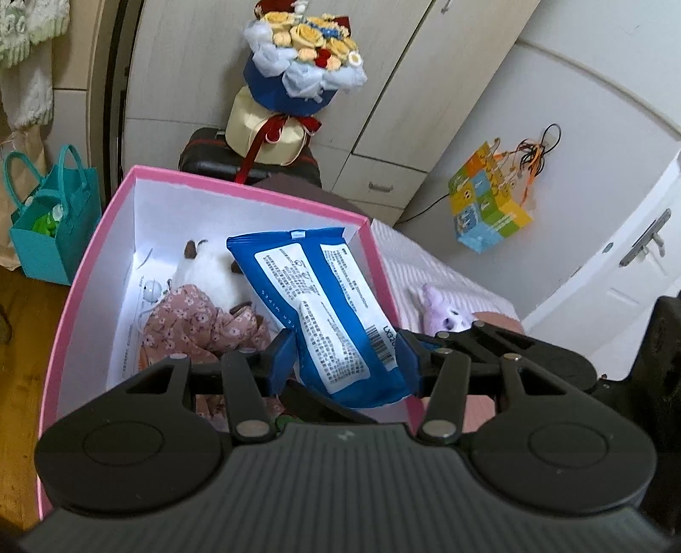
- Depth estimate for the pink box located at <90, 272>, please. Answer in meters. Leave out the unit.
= 0.141
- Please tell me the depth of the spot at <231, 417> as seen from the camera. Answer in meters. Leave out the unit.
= 0.062
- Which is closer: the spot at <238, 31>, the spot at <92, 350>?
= spot at <92, 350>
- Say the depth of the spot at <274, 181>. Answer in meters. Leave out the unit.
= 0.465
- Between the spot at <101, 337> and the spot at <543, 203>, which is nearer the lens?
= spot at <101, 337>
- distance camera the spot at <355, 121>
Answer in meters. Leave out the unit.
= 0.894
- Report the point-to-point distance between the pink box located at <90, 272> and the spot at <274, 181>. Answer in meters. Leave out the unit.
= 0.351
